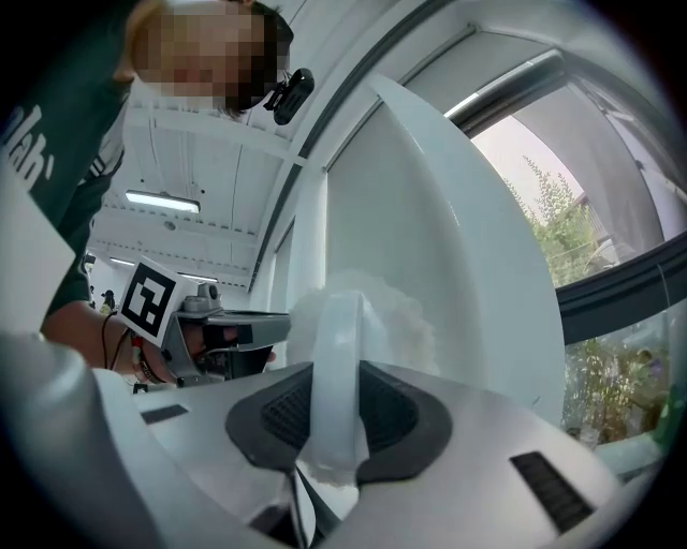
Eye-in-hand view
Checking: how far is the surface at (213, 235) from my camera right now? 2.123m
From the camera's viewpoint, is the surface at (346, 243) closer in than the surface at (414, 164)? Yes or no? no
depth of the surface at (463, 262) 0.339m
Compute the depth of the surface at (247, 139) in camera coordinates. 0.999m
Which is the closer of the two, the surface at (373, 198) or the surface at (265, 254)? the surface at (373, 198)
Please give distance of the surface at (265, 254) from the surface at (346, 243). 2.340m
